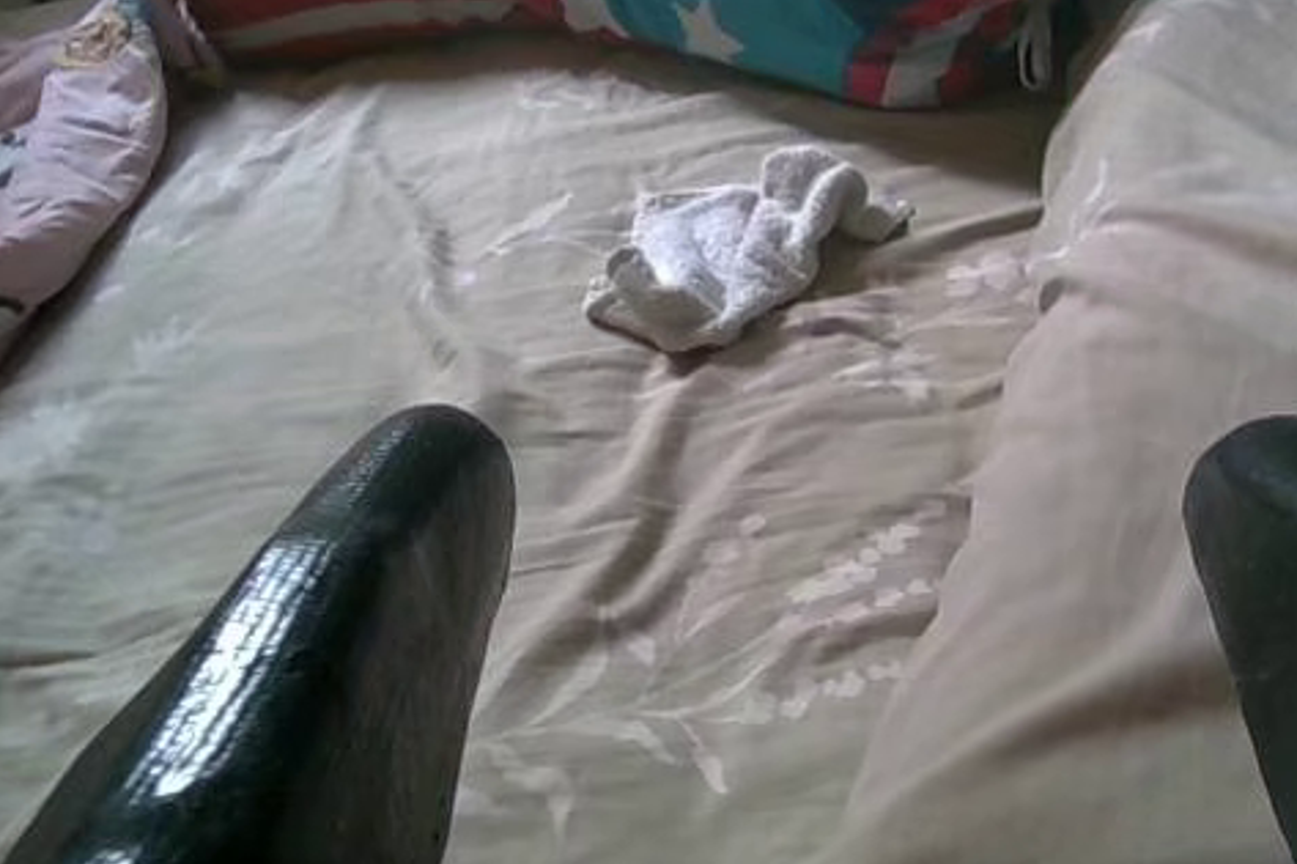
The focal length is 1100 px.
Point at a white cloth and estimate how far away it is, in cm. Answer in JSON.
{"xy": [714, 256], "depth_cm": 63.3}
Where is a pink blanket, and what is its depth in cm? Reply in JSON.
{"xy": [86, 116], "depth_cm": 86.3}
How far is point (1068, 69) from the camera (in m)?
0.682
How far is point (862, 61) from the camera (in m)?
0.703
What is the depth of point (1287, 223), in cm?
40.3
